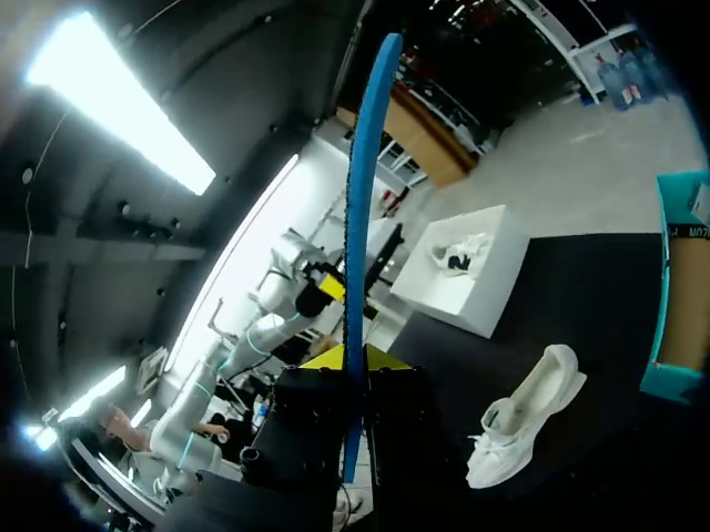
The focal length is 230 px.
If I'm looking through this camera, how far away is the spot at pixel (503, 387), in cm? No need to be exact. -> Approx. 37 centimeters.
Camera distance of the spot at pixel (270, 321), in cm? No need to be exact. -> Approx. 66 centimeters.
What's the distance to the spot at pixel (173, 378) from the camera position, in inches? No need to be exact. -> Approx. 152 inches.
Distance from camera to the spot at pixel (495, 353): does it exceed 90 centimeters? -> No.
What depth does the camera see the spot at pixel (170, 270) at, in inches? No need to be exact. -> Approx. 146 inches.
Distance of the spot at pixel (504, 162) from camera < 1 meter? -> No.
